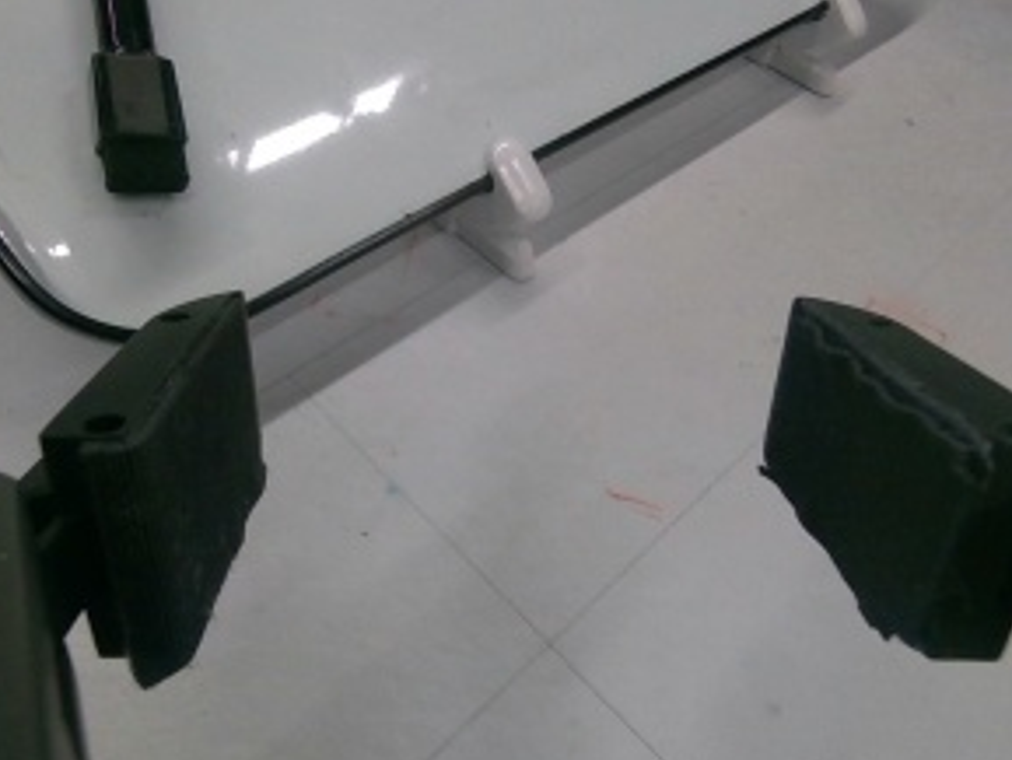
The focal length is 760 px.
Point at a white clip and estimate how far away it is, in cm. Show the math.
Location: (498, 215)
Edge pixels: (488, 257), (537, 164)
Size in the image = √((537 - 488)² + (257 - 164)²) = 105 px
True size ≈ 3.0 cm
Distance = focal length · true size / size in the image = 760 · 3.0 / 105 = 21.7 cm
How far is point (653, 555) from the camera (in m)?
0.172
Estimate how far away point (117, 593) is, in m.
0.077
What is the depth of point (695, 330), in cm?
21.4
